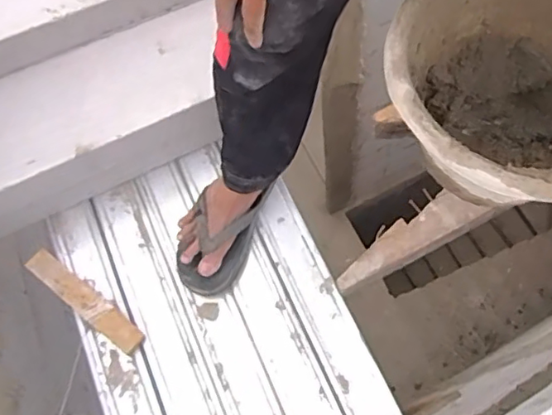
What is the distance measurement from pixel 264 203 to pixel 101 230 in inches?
11.31

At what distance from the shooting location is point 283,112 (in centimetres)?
79.7

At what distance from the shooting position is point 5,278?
1342 millimetres

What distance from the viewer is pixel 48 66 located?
1.016m

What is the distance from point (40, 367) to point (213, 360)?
53.4 centimetres

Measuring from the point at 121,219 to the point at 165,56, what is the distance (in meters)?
0.300

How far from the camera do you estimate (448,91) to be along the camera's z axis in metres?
0.634

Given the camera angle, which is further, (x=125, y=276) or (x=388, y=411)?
(x=125, y=276)

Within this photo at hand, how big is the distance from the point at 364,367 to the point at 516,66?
0.546m

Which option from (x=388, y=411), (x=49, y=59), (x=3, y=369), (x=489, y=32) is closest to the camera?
(x=489, y=32)

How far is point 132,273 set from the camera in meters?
1.029

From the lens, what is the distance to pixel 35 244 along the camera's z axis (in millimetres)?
1427

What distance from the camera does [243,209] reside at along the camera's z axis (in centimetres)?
98.4

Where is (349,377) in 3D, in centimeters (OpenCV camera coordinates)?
(12.0, 26.5, 94.4)

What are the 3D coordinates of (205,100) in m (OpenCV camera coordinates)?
(-0.114, -0.178, 0.957)

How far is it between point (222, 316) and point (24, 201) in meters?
0.369

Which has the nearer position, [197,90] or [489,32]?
[489,32]

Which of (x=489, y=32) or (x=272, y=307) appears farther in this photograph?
(x=272, y=307)

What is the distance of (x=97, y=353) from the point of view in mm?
989

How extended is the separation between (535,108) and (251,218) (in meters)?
0.525

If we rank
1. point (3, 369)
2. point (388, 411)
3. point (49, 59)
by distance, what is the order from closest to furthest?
point (388, 411) < point (49, 59) < point (3, 369)

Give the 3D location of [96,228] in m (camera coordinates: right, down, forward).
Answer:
(-0.309, 0.031, 1.072)

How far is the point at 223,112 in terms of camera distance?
0.793 m
